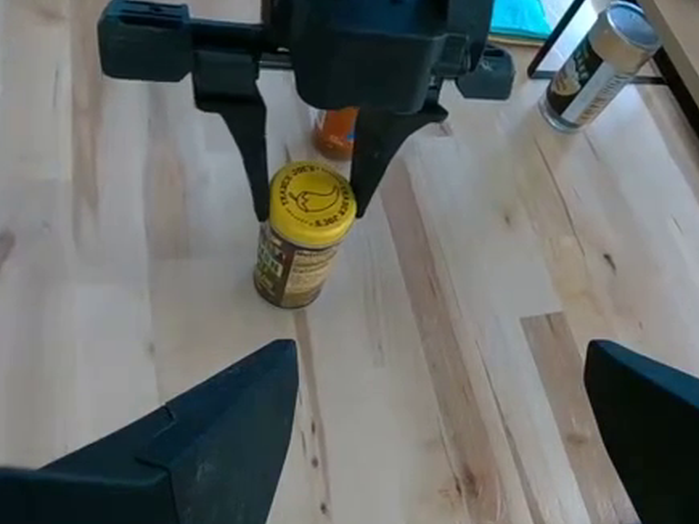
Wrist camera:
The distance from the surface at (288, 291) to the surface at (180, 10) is one hundred seventy-two millimetres.
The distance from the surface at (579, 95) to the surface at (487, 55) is two hundred eighty millimetres.
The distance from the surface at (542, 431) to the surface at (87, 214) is three hundred fifty-four millimetres.
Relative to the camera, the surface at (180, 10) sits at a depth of two hundred eighteen millimetres.
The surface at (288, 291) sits three hundred thirty-seven millimetres from the camera.
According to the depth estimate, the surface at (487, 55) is two hundred forty-seven millimetres from the camera.
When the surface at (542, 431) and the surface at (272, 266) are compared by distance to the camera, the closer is the surface at (272, 266).
